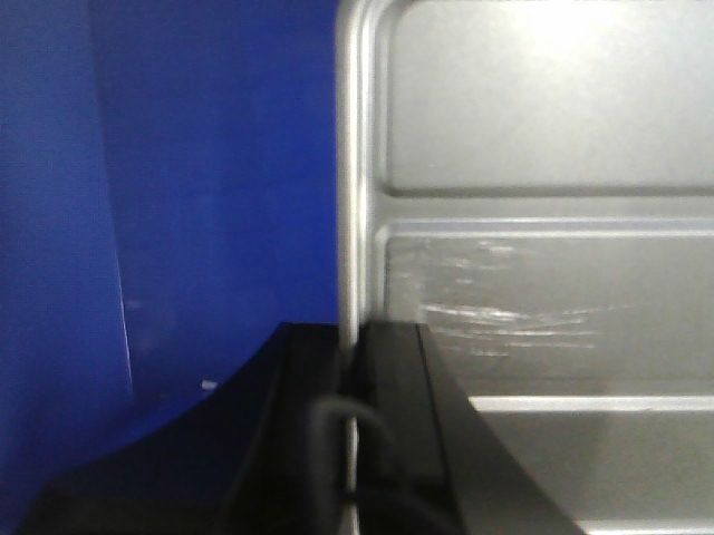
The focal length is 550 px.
(1) The spot at (425, 280) to the silver tray at (536, 167), how far?
(1) 3.2 cm
(2) 0.7 cm
(3) 1.5 cm
Solution: (1)
(2) Could you estimate how far the spot at (425, 280) is from the camera?
(1) 11.8 cm
(2) 23.7 cm
Solution: (1)
(3) Measure the spot at (405, 194) to the spot at (239, 230), straight line.
(1) 19.4 cm
(2) 30.6 cm
(3) 48.1 cm
Solution: (1)
(4) Judge whether the silver tray at (536, 167) lies more than 7.5 cm away from the camera.
(1) No
(2) Yes
Solution: (2)
(5) Measure the spot at (561, 371) to the spot at (607, 302), straight line.
Solution: 2.0 cm.
(6) what is distance between the spot at (541, 212) and the spot at (551, 288)
Solution: 2.0 cm.
